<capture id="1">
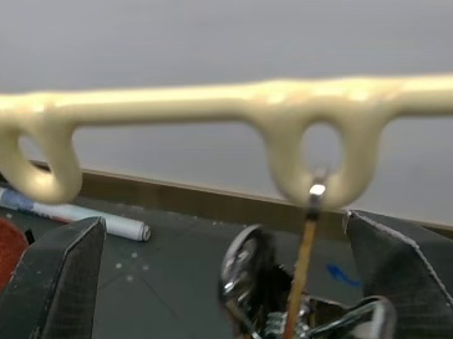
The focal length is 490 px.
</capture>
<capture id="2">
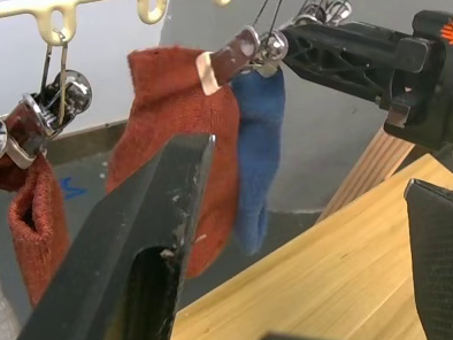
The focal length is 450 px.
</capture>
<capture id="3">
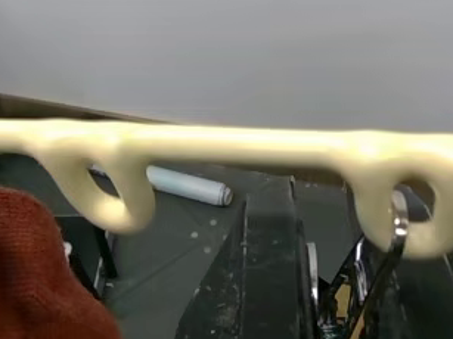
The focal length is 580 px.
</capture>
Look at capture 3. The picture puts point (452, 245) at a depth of 6.9 centimeters.
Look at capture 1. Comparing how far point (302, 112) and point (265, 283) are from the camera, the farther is point (265, 283).
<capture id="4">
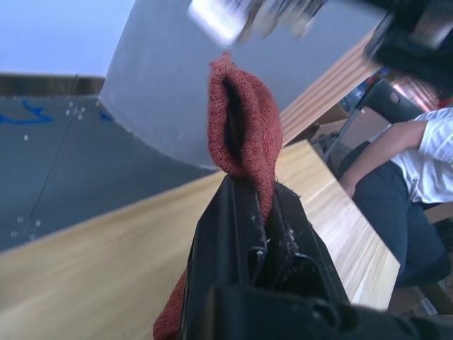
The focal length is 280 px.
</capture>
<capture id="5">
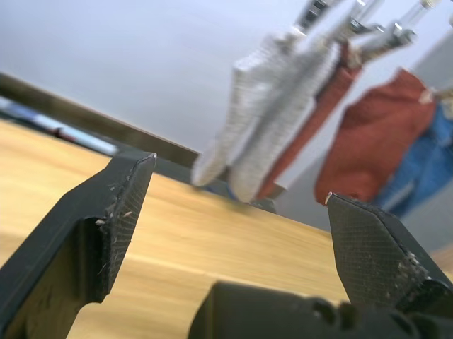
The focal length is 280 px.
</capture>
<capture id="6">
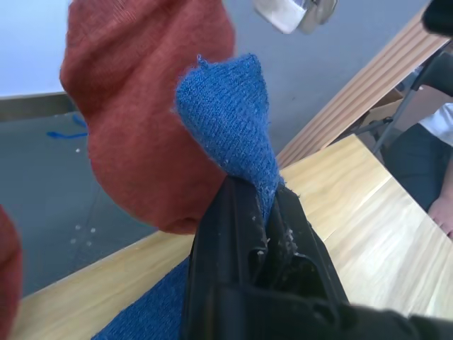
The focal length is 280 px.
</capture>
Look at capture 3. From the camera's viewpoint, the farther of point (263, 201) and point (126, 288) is point (126, 288).
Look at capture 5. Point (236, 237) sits 30.6 centimeters from the camera.
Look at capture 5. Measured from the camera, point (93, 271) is 6.8 centimeters away.
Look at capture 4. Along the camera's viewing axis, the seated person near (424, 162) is 98.9 centimeters out.
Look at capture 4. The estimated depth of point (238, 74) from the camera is 7.4 centimeters.
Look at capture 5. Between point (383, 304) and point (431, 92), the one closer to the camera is point (383, 304).
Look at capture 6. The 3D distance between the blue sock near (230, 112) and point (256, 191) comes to 2.1 centimeters.
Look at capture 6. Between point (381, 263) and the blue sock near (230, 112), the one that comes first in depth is the blue sock near (230, 112).
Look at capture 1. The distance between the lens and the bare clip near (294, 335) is 8.3 centimeters.
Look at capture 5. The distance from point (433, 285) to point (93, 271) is 7.8 centimeters.
